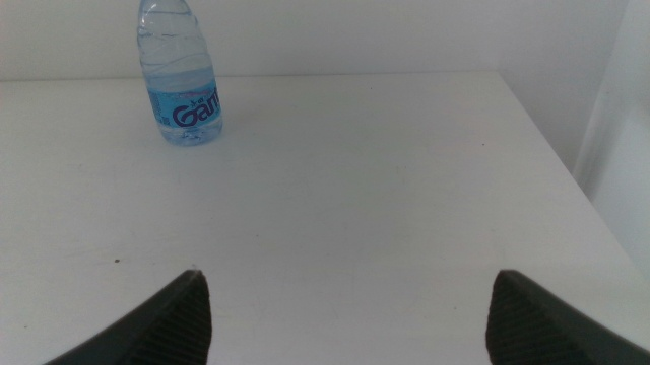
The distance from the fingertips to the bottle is 0.369m.
